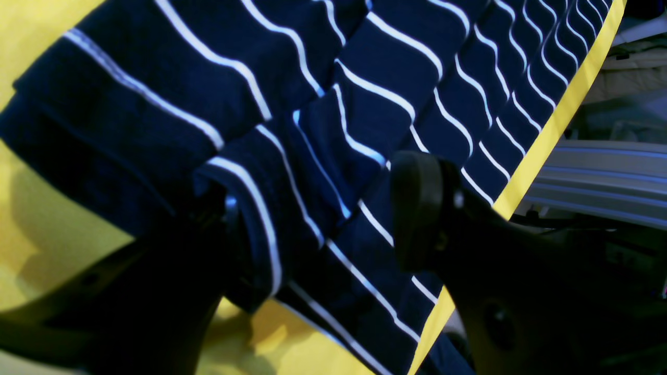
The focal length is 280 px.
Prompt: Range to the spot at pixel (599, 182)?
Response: 27.6 cm

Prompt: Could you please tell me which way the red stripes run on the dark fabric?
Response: The stripes on the dark fabric are white, not red.

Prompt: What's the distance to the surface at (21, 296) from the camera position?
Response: 9.0 cm

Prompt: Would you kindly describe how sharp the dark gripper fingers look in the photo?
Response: Blurry and out of focus

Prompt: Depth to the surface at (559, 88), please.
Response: 22.4 cm

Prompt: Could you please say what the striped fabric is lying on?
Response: A yellow surface

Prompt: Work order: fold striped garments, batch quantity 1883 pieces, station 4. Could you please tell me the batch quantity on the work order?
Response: 1883 pieces

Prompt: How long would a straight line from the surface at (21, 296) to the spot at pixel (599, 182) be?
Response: 40.9 cm

